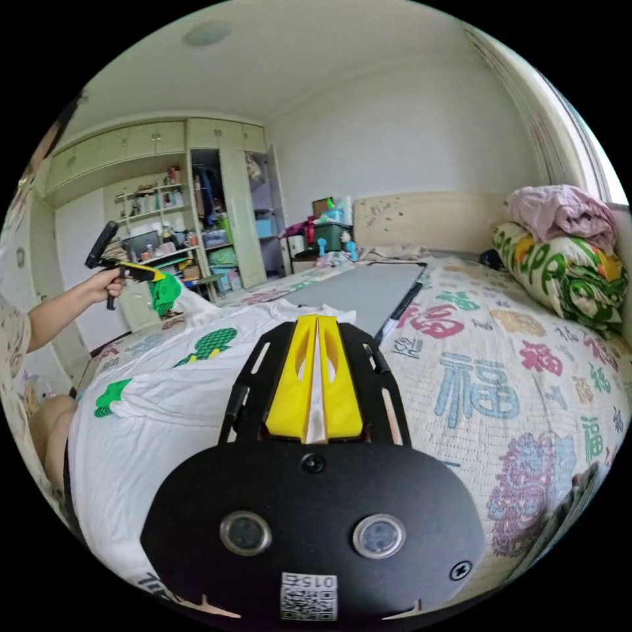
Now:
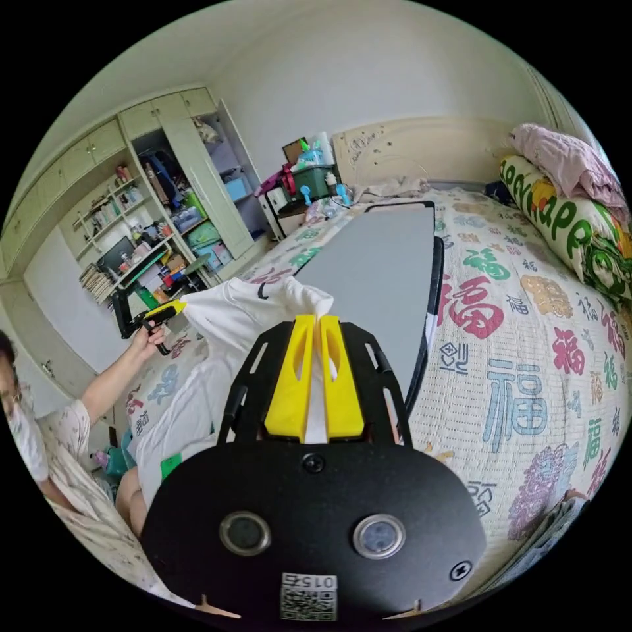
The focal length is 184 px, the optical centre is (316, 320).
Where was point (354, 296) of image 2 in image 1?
[332, 306]
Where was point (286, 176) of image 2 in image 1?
[308, 227]
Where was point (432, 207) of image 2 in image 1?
[424, 266]
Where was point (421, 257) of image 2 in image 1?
[397, 291]
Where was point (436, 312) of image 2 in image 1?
[397, 319]
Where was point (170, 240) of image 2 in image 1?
[193, 250]
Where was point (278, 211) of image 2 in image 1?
[294, 255]
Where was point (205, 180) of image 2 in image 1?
[240, 211]
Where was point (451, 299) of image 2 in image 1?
[416, 315]
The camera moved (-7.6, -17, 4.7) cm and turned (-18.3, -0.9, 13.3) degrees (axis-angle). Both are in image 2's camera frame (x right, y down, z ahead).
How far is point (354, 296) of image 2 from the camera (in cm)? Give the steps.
Same point in image 1: (332, 306)
Lens distortion: small
With the camera's turn undone = (332, 306) rotated by (18.3, 0.9, -13.3) degrees = (325, 240)
Parallax in y = 240 - 296 = -56 px
Pixels from centre = 240 - 320 = -80 px
Depth = (focal length · move down - pixels from centre · move ahead) / parallax = (184 · (-17) - (-80) · 4.7) / (-56) = (-3128 - (-376)) / (-56) = -2752 / (-56) = 49.1 cm
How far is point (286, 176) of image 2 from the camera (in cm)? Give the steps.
Same point in image 1: (308, 227)
Lens distortion: too large to triangulate
Depth ≈ 153.0 cm
